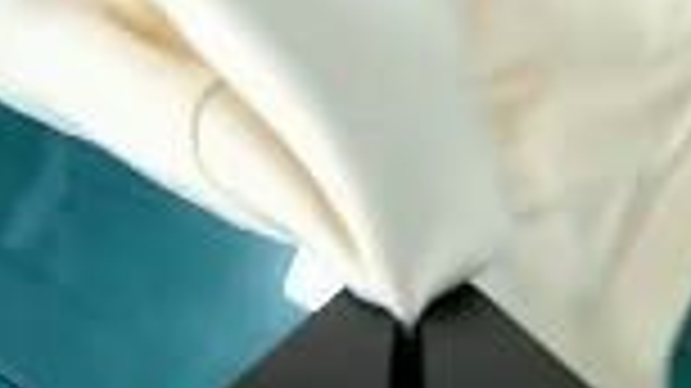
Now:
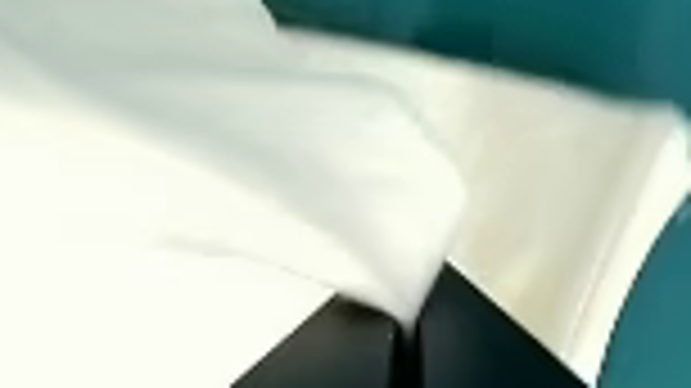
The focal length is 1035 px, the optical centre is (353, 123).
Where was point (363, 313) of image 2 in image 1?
on the gripper
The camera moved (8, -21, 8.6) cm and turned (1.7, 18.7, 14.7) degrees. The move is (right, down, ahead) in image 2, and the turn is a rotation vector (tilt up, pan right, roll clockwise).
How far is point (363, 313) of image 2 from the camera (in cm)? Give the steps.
Same point in image 1: it moves with the camera, so can't triangulate
Depth ≈ 13.7 cm
